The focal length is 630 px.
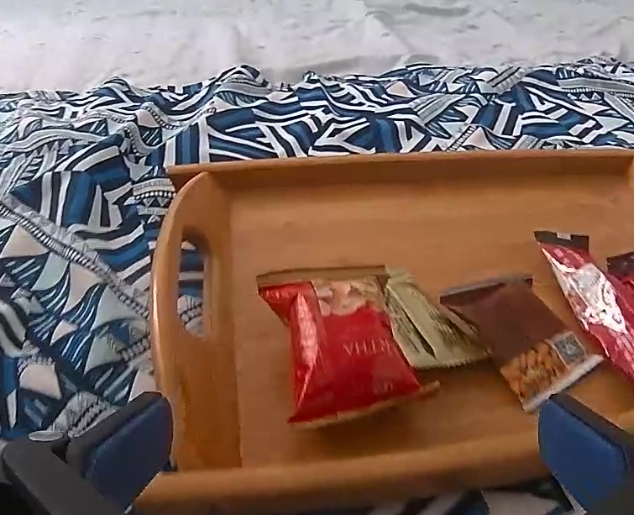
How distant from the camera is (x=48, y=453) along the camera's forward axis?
88mm

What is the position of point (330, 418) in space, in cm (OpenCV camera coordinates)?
(0.5, 6.5, 24.9)

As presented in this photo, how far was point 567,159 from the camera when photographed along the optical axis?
443mm

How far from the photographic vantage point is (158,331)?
0.270m

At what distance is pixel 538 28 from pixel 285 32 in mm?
354

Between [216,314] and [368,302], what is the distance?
0.082m

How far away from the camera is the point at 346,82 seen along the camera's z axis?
602mm

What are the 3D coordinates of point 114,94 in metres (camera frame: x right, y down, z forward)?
(-0.198, -0.157, 0.573)

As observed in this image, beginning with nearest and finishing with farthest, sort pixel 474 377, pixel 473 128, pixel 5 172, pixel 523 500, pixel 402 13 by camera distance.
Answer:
pixel 523 500 < pixel 474 377 < pixel 5 172 < pixel 473 128 < pixel 402 13

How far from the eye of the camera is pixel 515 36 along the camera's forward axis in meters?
0.762

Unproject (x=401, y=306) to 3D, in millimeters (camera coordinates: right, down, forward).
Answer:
(42, 24, 309)

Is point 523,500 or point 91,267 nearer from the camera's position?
point 523,500

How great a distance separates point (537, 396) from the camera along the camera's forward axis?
0.272m

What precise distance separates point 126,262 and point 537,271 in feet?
0.802

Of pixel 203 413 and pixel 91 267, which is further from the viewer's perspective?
pixel 91 267

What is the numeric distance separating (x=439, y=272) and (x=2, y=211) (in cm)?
29.4

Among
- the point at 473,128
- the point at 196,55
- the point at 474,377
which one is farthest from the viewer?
the point at 196,55

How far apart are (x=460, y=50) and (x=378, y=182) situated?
0.359 metres

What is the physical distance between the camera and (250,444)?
26.0 centimetres

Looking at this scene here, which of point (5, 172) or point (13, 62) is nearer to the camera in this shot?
point (5, 172)

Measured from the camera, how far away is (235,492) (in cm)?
22.0

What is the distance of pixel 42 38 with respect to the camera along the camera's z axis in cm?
80.5

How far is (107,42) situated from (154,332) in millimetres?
614
